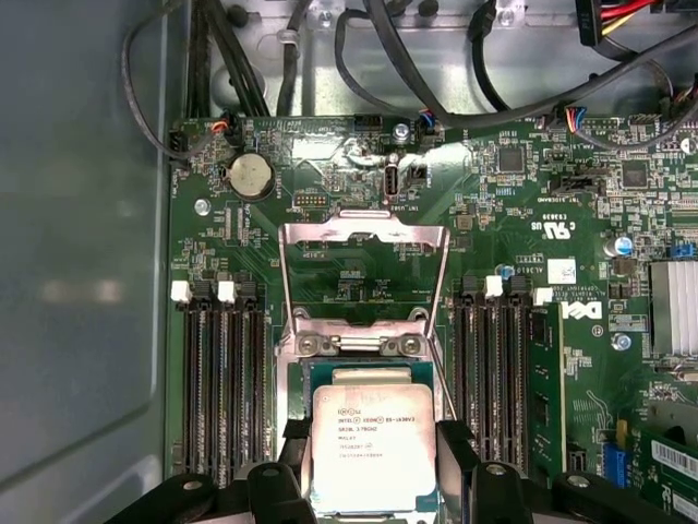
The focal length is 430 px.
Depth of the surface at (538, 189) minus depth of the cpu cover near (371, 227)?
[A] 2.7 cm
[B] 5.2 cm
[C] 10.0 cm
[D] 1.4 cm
[B] 5.2 cm

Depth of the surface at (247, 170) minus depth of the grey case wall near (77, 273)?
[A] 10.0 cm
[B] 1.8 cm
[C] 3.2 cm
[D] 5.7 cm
[D] 5.7 cm

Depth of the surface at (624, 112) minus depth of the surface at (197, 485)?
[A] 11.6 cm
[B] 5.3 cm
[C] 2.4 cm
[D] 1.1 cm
[A] 11.6 cm

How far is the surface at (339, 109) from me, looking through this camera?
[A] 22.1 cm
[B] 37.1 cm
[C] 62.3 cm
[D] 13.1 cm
[A] 22.1 cm

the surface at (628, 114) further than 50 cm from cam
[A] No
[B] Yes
[A] No

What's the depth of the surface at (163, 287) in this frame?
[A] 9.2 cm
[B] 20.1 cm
[B] 20.1 cm

